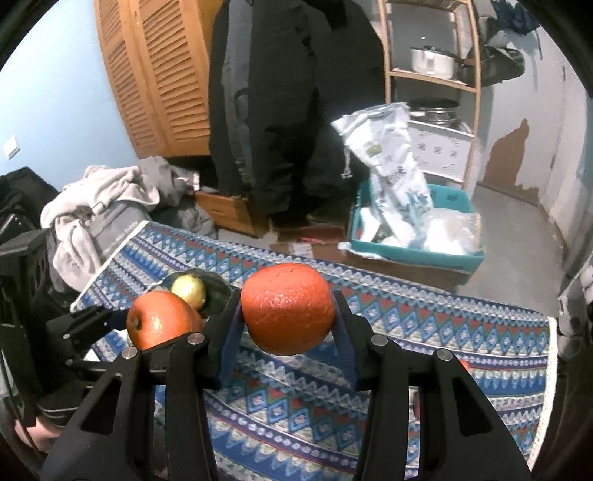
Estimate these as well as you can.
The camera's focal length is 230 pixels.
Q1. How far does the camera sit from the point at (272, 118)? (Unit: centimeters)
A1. 48.1 cm

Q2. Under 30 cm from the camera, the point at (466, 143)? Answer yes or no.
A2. no

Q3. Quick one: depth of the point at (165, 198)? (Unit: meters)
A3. 0.840 m

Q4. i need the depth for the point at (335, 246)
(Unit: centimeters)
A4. 76.2 cm

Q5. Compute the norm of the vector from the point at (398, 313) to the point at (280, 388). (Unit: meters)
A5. 0.225 m

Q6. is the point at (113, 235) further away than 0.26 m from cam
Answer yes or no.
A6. yes

